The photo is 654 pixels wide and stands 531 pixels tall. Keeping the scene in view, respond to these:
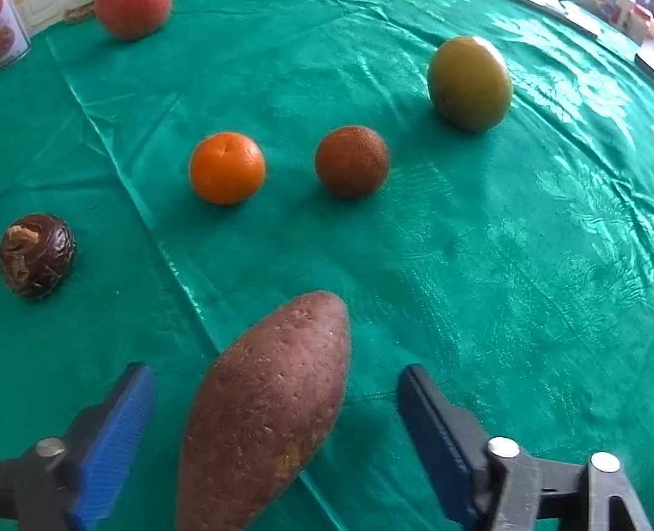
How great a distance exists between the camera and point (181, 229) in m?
0.160

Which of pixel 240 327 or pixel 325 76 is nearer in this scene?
pixel 240 327

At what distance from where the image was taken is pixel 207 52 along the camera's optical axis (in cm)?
24.2

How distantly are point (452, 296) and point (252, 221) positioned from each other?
89 mm

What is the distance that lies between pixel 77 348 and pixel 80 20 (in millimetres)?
403

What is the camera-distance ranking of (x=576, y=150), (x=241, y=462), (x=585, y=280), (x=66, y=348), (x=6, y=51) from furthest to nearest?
(x=6, y=51)
(x=576, y=150)
(x=585, y=280)
(x=66, y=348)
(x=241, y=462)

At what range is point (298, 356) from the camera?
0.099 meters

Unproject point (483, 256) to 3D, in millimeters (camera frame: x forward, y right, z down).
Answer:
(157, 68, -4)

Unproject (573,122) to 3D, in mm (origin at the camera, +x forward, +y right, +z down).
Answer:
(214, 173, -96)

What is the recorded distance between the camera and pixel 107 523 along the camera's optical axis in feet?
0.318

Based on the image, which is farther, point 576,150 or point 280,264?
point 576,150

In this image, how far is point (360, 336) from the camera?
139 millimetres

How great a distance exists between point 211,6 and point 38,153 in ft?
0.707

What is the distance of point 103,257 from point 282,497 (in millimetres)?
125

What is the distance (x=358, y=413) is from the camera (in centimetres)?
12.4

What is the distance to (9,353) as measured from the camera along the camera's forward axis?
12.5 cm

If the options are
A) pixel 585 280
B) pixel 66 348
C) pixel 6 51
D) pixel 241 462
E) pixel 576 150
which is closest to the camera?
pixel 241 462

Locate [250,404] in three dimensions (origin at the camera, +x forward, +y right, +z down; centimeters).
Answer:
(9.1, -1.8, 3.5)

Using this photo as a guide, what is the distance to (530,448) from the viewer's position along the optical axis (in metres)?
0.116

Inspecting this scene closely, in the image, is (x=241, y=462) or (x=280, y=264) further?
(x=280, y=264)

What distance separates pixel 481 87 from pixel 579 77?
0.177 metres

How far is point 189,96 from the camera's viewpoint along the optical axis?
212 mm
